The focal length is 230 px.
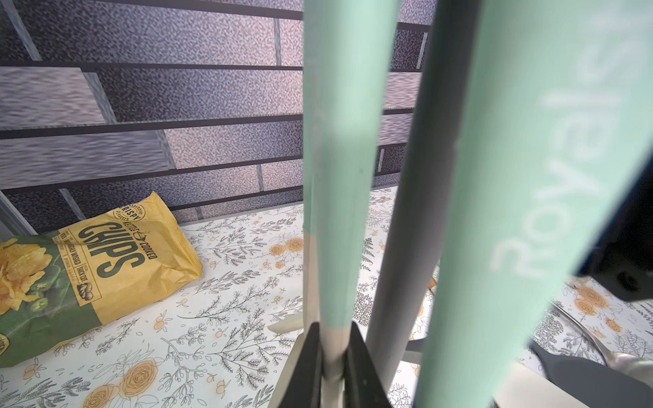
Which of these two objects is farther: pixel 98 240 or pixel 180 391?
pixel 98 240

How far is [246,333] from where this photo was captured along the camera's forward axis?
0.344 metres

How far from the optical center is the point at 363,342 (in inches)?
3.15

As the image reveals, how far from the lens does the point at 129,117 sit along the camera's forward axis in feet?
1.341

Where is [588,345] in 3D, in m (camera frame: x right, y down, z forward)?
(0.411, 0.214, 0.364)

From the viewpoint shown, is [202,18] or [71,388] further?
[202,18]

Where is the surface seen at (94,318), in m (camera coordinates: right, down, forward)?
(-0.323, 0.149, 0.313)

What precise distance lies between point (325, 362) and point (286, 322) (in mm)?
312

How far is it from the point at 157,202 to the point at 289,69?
0.369 meters

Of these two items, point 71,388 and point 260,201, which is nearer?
point 71,388

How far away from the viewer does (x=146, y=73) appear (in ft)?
1.272

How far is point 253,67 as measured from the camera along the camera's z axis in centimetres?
44.3

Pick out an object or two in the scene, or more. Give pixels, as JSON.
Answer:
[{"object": "cream-necked utensil", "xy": [335, 158]}]

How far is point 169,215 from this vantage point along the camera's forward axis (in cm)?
45.3

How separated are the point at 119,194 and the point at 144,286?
0.234m

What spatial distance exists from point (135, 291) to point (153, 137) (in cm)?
26.4

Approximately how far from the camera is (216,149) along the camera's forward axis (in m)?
0.493

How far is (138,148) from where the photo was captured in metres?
0.438
